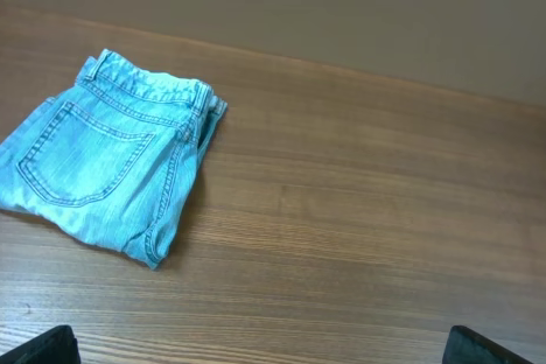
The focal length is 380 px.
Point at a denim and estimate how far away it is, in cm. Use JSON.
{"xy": [91, 168], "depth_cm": 44.4}
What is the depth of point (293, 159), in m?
0.54
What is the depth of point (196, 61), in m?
0.61
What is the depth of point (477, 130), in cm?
65.0
